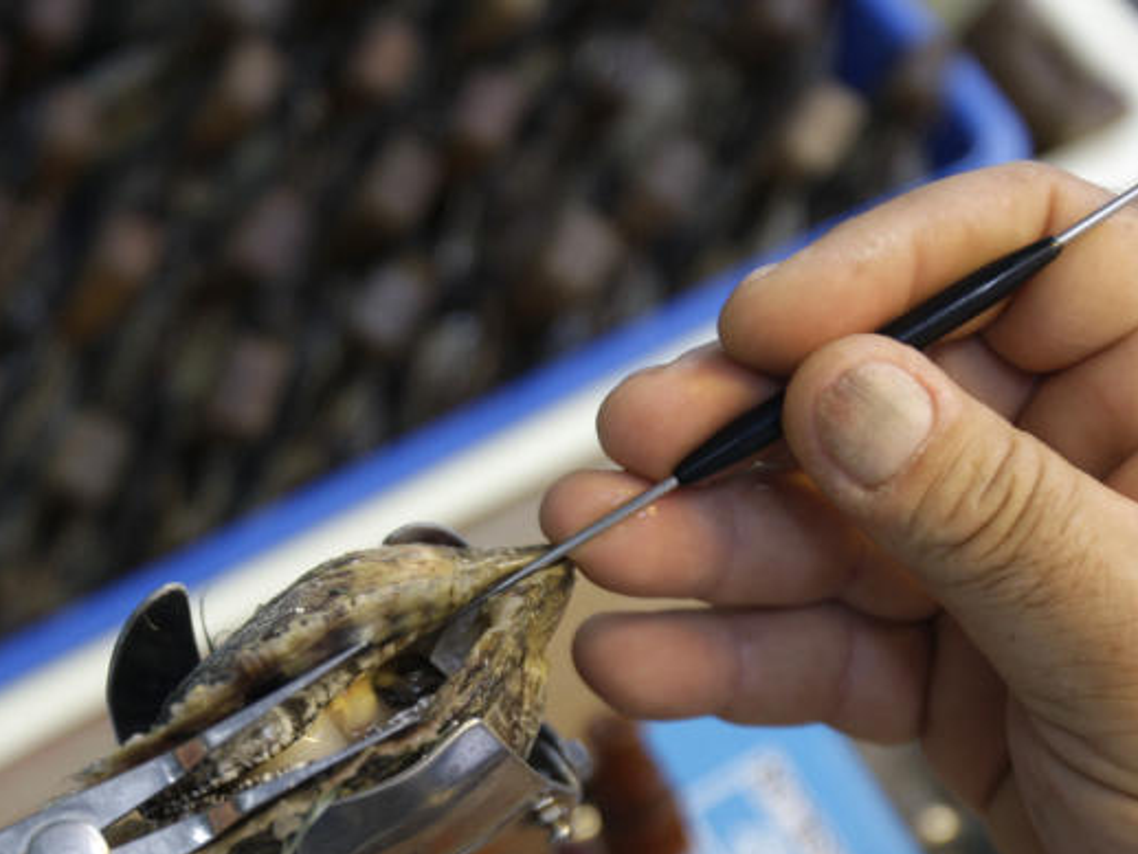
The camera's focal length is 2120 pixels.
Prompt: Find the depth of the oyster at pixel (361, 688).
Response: 25.5 cm.

